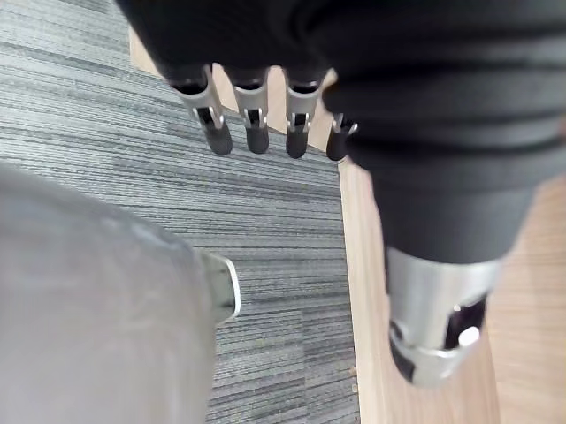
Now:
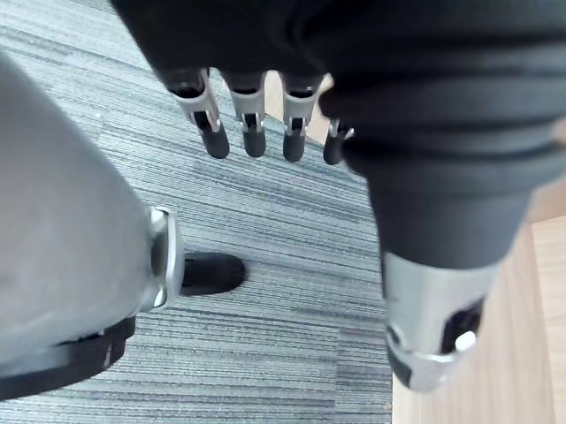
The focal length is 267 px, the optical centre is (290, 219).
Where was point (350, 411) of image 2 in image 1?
[320, 383]
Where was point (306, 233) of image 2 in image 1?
[257, 221]
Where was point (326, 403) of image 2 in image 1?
[297, 382]
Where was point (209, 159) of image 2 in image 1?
[131, 152]
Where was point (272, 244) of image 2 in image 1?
[222, 239]
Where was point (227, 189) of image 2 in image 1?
[160, 185]
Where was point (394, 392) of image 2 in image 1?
[357, 356]
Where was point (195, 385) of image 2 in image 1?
hidden
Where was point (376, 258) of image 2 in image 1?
[329, 235]
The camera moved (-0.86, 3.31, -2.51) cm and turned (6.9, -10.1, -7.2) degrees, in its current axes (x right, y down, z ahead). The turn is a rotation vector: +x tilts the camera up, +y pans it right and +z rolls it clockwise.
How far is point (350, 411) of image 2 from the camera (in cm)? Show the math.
Same point in image 1: (320, 383)
Lens distortion: small
Corrected for the turn = (320, 383) rotated by (-6.9, 10.1, 7.2) degrees = (348, 443)
Shift in y = 443 - 411 = 32 px
Pixels from centre = 443 - 219 = 224 px
Depth = (focal length * move down - pixels from centre * move ahead) / shift = (267 * 3.31 - 224 * (-2.51)) / 32 = (883.77 - (-562.24)) / 32 = 1446.01 / 32 = 45.2 cm
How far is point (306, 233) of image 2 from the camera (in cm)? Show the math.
Same point in image 1: (257, 221)
Lens distortion: small
Corrected for the turn = (257, 221) rotated by (-6.9, 10.1, 7.2) degrees = (302, 252)
Shift in y = 252 - 233 = 19 px
Pixels from centre = 252 - 219 = 33 px
Depth = (focal length * move down - pixels from centre * move ahead) / shift = (267 * 3.31 - 33 * (-2.51)) / 19 = (883.77 - (-82.83)) / 19 = 966.6 / 19 = 50.9 cm
